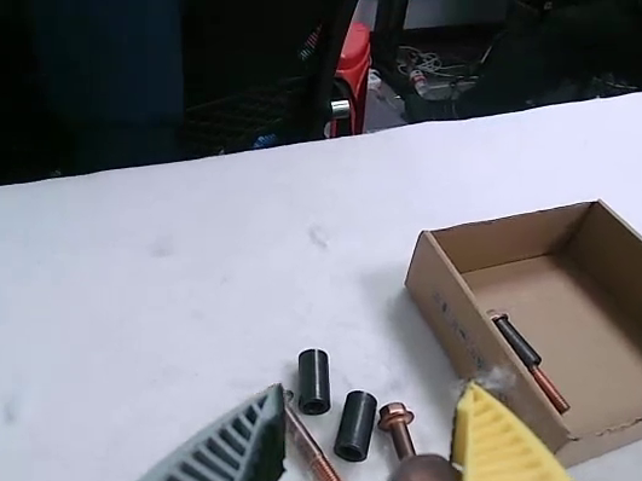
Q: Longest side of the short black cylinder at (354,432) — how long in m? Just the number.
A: 0.040
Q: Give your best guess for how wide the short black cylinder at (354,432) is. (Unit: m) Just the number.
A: 0.018
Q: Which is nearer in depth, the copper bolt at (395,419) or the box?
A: copper bolt
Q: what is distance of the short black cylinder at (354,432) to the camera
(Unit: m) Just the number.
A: 0.297
